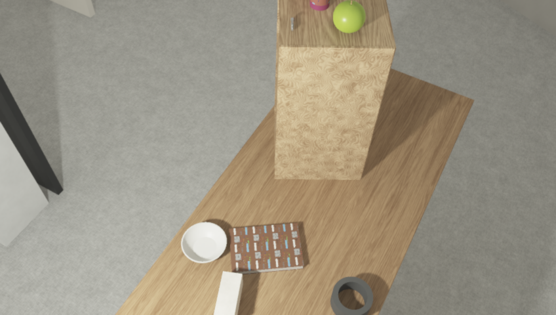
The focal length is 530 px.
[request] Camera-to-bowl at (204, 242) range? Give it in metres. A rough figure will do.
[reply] 1.5 m.
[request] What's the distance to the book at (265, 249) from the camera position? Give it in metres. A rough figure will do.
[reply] 1.5 m.
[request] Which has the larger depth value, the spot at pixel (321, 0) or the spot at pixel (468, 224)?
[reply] The spot at pixel (468, 224).
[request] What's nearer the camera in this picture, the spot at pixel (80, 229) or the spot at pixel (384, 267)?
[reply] The spot at pixel (384, 267).
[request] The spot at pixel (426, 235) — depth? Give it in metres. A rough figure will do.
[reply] 2.5 m.
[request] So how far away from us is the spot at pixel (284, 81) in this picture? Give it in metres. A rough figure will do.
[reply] 1.3 m.
